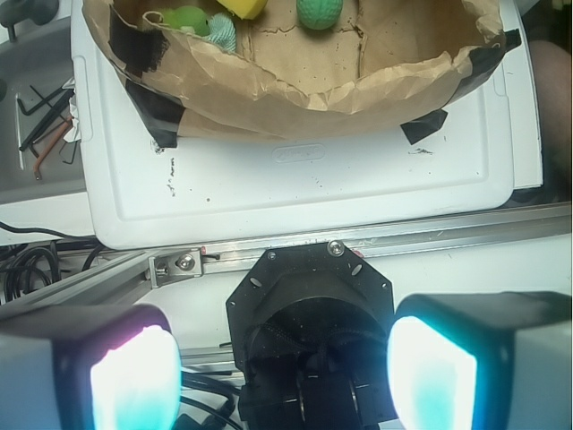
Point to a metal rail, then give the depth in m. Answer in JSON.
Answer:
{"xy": [359, 247], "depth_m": 0.276}

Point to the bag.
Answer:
[304, 84]

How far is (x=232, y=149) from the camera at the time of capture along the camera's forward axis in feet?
0.916

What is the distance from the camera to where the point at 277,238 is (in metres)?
0.280

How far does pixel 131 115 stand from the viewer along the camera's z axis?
0.282 meters

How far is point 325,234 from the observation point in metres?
0.276

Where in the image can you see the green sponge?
(320, 10)

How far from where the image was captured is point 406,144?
10.78 inches

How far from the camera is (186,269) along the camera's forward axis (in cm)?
28.1

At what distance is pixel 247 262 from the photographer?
0.284m
